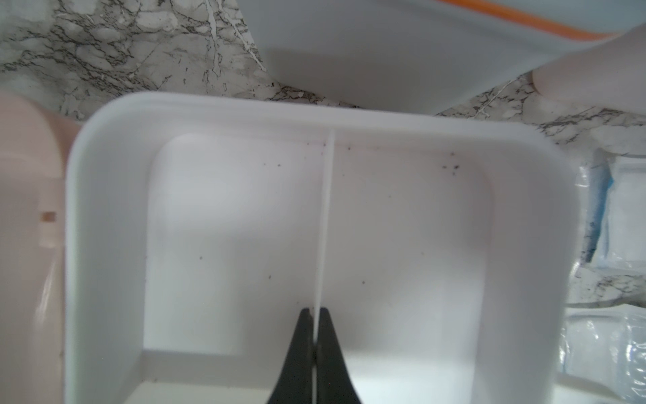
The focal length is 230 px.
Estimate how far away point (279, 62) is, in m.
0.152
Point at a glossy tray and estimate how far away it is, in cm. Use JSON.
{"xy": [227, 227], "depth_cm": 9.9}
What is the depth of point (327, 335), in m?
0.077
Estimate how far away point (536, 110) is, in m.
0.200
